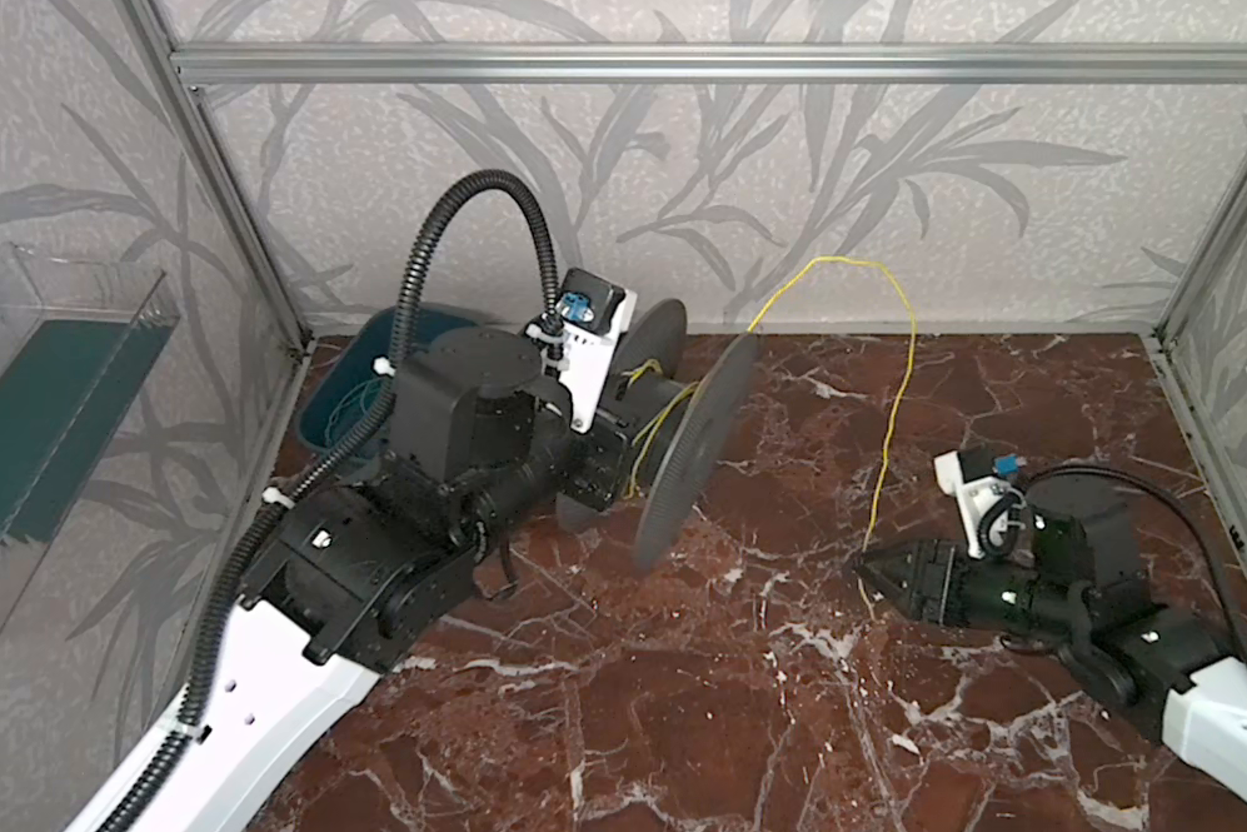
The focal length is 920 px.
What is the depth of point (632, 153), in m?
1.07
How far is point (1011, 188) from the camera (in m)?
1.12
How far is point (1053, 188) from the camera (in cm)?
112.2
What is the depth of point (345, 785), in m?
0.86
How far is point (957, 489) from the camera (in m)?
0.74
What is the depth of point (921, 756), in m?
0.88
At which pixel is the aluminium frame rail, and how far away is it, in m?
(198, 69), 0.959 m
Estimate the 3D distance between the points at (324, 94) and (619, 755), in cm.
76.6
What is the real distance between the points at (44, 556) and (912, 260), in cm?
97.1
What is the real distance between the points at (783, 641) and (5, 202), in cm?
80.7
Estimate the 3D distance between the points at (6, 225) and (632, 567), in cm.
65.1
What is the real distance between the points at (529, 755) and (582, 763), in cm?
5.2
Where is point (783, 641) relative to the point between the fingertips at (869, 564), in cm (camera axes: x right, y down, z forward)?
-6.0, 10.6, 15.8
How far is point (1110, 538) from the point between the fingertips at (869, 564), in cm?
23.1
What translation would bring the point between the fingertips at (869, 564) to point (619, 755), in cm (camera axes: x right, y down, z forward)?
-22.4, 19.5, 7.9
